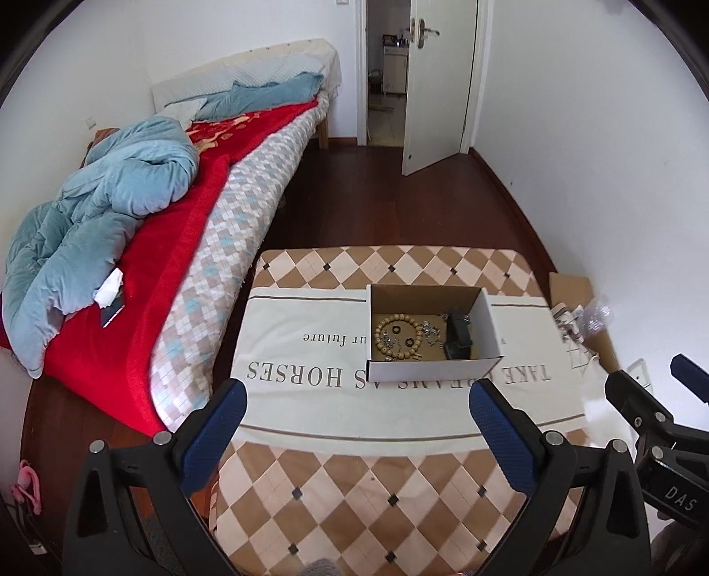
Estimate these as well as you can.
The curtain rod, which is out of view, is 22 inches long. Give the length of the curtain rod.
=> 22 inches
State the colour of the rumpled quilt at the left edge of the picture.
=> The rumpled quilt is light blue.
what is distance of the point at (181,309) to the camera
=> 41.8 cm
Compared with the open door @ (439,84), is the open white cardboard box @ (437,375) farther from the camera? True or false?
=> false
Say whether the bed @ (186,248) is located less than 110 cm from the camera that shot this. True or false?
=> true
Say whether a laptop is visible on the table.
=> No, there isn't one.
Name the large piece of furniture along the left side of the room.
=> It is a bed.
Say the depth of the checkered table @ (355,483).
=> 28.4 cm
